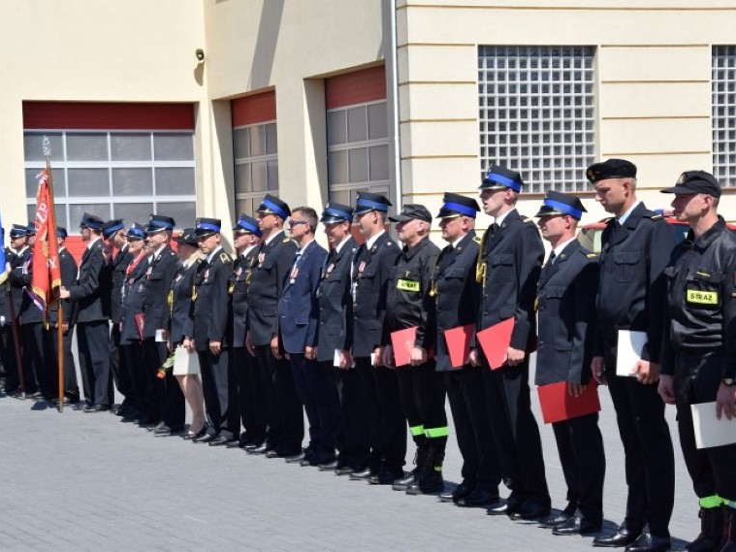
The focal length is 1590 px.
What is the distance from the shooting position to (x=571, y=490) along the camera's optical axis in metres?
9.14

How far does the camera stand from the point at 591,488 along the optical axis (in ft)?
29.1

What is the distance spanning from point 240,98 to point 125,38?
2350 mm

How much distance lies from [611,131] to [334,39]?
14.4ft

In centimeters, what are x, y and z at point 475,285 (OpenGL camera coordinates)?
(68, -6, -996)

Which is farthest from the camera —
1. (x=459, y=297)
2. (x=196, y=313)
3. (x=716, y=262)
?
(x=196, y=313)

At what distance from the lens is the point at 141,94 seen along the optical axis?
28.9 meters

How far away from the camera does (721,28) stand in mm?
22194

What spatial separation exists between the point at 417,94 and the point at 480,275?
1168 centimetres

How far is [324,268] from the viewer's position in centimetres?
1200

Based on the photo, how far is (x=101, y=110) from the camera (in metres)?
29.0

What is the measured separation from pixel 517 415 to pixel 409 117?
39.6ft

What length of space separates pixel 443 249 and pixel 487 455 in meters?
1.45

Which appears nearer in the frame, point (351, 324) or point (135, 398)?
point (351, 324)

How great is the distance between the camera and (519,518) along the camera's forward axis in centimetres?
945

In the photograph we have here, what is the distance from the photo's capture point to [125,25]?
2849cm

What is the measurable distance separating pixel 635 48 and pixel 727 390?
49.6 feet

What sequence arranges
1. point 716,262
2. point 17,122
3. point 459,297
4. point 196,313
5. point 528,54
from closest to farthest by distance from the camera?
point 716,262 < point 459,297 < point 196,313 < point 528,54 < point 17,122

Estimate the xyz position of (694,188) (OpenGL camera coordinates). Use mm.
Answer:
(1620, 433, -7854)

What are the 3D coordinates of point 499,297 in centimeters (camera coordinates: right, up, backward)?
(80, -13, -960)

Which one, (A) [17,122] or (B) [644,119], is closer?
(B) [644,119]

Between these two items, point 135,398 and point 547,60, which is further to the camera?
point 547,60

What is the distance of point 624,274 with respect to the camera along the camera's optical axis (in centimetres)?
838
